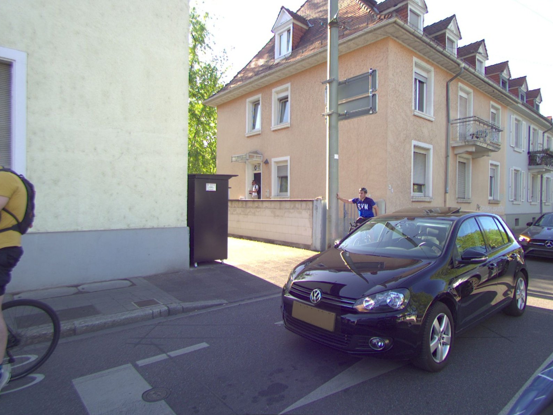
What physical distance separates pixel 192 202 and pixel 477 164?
15.6 meters

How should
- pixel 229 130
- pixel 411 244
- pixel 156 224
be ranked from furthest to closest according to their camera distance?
pixel 229 130 → pixel 156 224 → pixel 411 244

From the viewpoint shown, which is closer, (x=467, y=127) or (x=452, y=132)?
(x=452, y=132)

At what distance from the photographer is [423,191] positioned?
14.3 metres

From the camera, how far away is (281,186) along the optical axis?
55.9ft

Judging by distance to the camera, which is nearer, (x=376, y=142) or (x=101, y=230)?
(x=101, y=230)

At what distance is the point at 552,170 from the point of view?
2729cm

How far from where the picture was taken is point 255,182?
17951 mm

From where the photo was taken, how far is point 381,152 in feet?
40.5

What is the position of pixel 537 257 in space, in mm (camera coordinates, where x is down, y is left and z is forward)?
(1429, -7815, 10389)

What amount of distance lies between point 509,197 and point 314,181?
1358cm

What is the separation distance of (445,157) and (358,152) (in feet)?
15.1

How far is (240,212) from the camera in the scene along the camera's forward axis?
1306 cm

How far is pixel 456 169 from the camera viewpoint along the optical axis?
51.9 feet

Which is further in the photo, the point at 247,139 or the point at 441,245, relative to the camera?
the point at 247,139

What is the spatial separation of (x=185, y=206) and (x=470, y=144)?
44.6 ft

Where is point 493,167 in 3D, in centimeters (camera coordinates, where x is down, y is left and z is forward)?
(-215, -1219, 1939)

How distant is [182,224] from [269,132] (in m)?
10.8

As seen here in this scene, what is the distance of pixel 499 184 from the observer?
1983 centimetres

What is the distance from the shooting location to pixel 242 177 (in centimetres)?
1893

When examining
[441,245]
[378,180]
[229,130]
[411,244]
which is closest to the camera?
[441,245]

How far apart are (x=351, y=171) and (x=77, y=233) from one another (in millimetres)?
9927

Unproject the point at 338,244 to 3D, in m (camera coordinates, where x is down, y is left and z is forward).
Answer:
(0.48, -0.85, 4.68)
